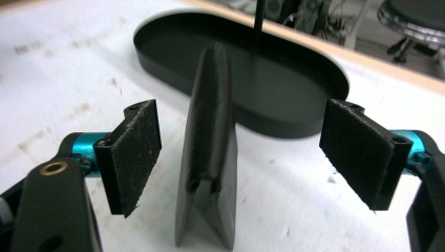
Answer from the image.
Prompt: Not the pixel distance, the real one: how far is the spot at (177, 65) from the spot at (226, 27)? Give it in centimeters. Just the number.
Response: 10.9

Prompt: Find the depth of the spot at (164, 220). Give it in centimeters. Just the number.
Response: 18.3

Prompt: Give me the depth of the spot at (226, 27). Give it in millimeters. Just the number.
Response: 364

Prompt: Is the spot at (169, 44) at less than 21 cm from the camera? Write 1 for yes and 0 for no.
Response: 0

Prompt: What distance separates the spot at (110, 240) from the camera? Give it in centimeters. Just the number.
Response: 17.2

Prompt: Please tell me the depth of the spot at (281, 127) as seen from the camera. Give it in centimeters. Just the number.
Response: 23.0

